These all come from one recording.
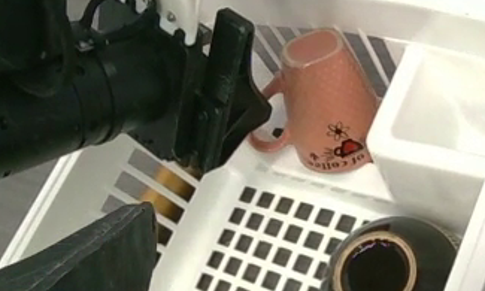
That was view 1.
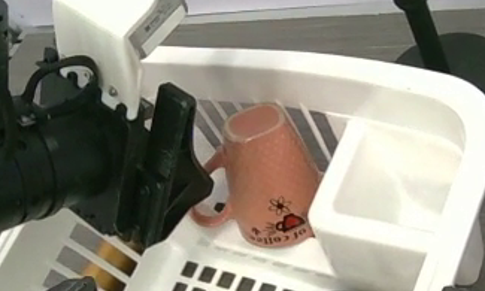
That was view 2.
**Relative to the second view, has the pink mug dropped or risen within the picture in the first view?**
risen

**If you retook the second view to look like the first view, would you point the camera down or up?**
down

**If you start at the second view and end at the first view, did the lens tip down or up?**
down

